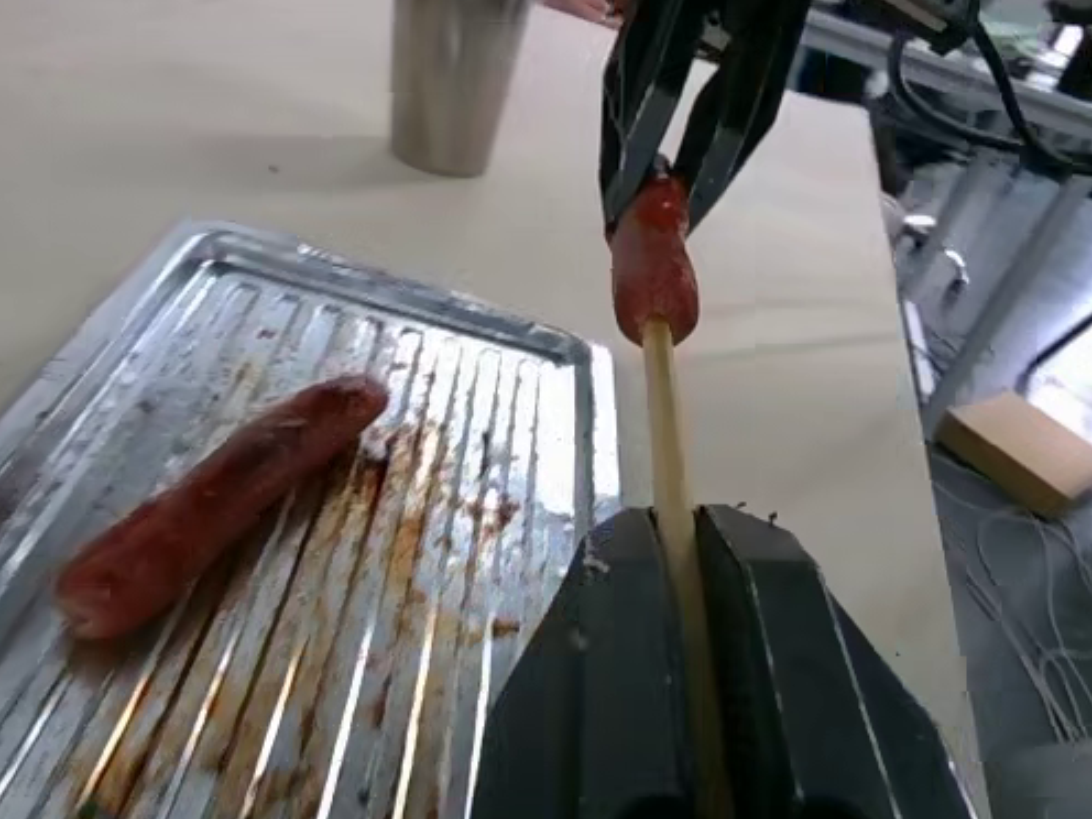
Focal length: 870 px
Who's farther from the camera here, the tray at x=205, y=811 or the red sausage at x=137, y=566?
The red sausage

What depth does the camera see the cup at x=461, y=1 at? Answer in centimeters. Spell it out.
Thirty-six centimetres

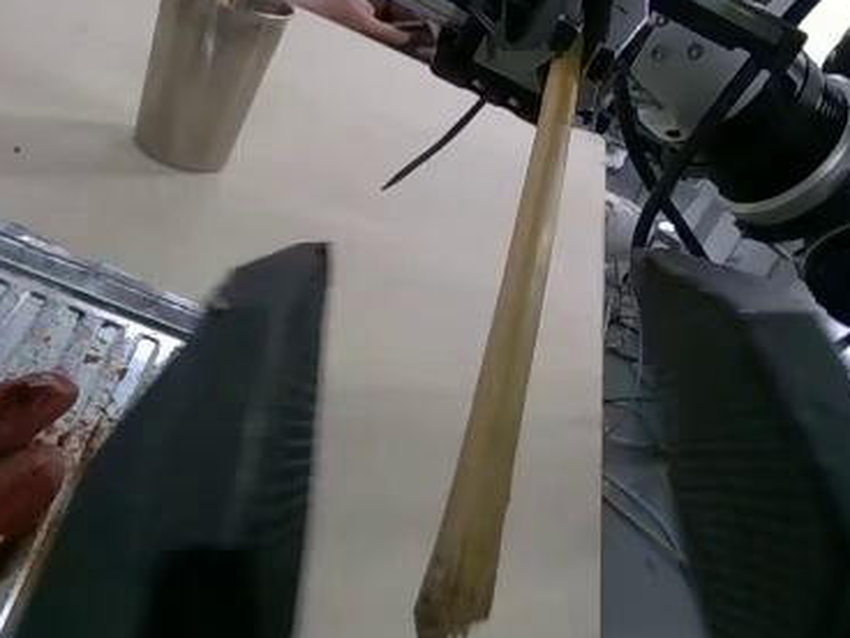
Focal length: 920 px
Who's farther from the camera here, the cup at x=213, y=49 or the wooden skewer at x=458, y=585?
The cup

